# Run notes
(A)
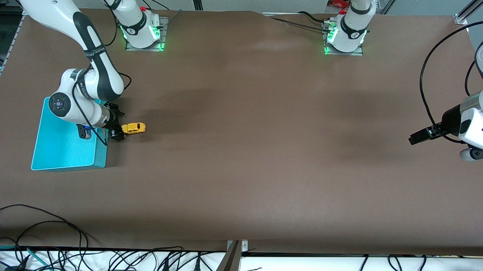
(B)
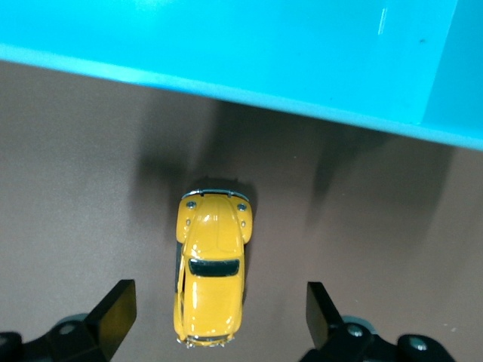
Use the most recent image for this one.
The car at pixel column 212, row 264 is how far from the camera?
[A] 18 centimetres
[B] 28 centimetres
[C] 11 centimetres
A
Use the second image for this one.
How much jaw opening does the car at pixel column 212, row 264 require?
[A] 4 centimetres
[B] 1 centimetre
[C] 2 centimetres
A
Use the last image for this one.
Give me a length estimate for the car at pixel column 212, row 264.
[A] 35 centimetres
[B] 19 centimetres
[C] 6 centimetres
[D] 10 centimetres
D
